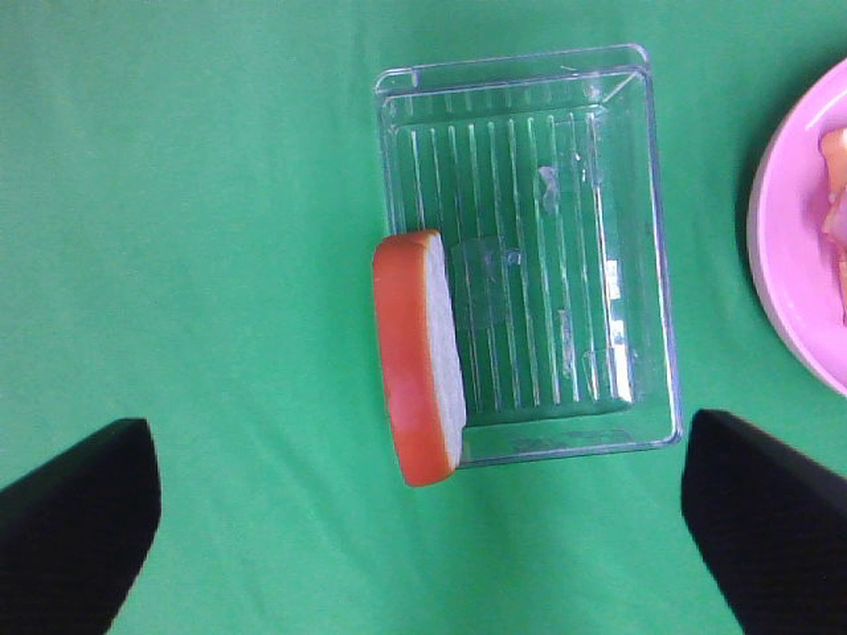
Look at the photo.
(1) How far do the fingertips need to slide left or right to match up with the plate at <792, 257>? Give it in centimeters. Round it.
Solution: right by 21
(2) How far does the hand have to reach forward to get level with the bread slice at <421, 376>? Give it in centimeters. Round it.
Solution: 11
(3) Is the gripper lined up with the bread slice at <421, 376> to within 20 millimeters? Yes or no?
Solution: No
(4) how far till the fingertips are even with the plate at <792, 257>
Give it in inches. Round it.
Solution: 9
